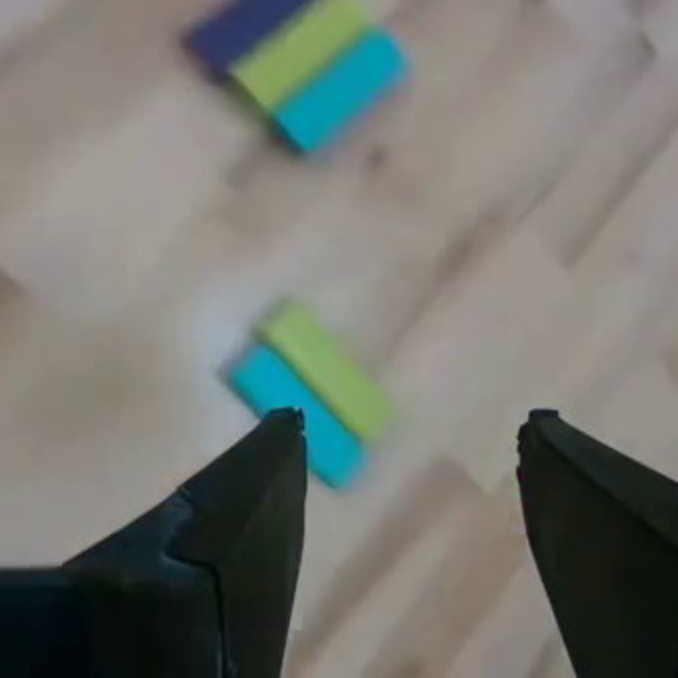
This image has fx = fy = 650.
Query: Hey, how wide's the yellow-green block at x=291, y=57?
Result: Approximately 2.5 cm
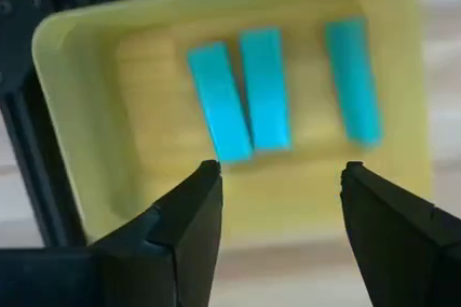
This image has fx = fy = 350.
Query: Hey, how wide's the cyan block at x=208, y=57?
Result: Approximately 2.4 cm
